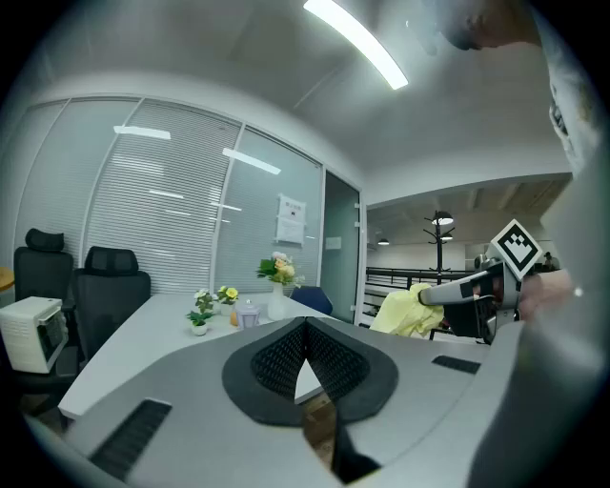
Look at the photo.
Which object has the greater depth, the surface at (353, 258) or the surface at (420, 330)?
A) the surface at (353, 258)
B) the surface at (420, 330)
A)
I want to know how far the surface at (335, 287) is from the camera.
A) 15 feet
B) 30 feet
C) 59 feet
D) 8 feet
D)
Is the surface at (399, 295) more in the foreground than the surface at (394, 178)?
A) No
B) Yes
B)
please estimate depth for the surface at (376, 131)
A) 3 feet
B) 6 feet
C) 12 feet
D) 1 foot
B)
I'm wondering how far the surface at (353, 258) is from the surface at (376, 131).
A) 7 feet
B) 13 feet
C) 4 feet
A)
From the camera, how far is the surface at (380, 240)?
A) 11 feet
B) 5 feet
A)
